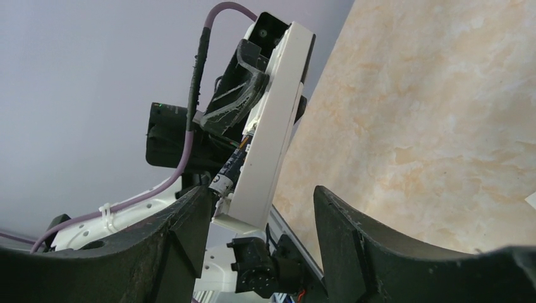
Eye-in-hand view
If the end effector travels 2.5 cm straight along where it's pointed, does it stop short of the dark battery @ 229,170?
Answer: No
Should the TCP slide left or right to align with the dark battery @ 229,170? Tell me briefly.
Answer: To line up with the dark battery @ 229,170, the gripper must shift left.
